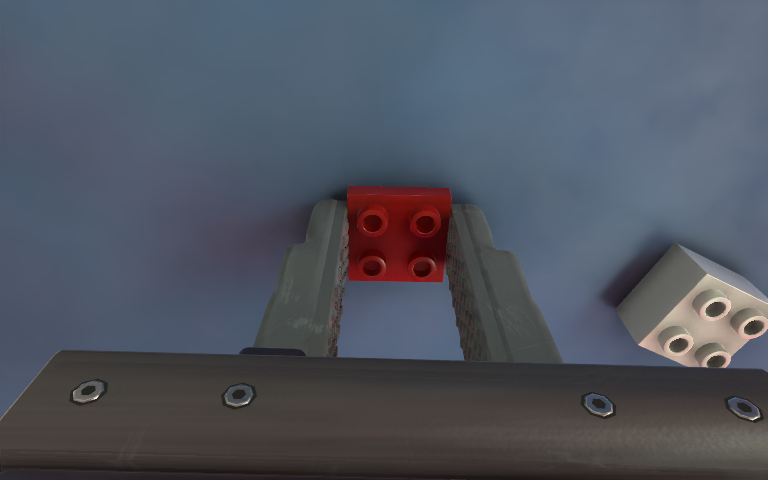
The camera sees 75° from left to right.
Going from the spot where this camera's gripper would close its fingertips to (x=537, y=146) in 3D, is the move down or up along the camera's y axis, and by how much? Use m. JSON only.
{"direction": "up", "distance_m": 0.025}

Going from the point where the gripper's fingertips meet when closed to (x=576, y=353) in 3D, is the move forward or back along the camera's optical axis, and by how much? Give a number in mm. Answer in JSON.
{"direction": "forward", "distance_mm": 29}

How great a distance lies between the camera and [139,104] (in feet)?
0.477

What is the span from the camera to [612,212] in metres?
0.163

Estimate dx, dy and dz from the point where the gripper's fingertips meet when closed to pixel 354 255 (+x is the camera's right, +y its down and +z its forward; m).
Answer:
(-0.014, 0.009, -0.003)

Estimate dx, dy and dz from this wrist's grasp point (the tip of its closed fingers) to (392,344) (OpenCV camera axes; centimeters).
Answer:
(-0.1, 4.3, 2.6)

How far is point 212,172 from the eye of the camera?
0.511ft

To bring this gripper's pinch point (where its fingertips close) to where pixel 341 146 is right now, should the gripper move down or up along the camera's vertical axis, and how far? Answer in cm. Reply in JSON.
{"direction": "up", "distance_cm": 2.5}

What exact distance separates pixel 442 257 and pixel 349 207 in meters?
0.034

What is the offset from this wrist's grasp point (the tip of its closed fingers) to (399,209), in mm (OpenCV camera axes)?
(0, -6, -11)

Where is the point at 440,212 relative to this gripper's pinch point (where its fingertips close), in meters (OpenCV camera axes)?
(0.013, -0.005, -0.010)

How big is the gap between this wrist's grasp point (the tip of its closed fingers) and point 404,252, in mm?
9

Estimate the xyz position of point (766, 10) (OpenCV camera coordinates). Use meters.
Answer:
(0.102, -0.061, 0.133)

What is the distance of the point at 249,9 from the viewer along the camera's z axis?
0.133 metres

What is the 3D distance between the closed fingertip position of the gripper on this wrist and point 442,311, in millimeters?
39

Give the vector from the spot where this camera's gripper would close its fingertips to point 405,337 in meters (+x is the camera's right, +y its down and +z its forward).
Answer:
(0.004, 0.040, 0.025)

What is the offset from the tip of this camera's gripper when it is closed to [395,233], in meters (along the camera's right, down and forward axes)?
(-0.001, 0.002, -0.007)

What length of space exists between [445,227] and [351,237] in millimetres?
30

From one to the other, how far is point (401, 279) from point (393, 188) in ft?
0.102

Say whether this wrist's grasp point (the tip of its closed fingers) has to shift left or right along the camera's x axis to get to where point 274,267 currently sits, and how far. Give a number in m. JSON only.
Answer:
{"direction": "left", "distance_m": 0.042}
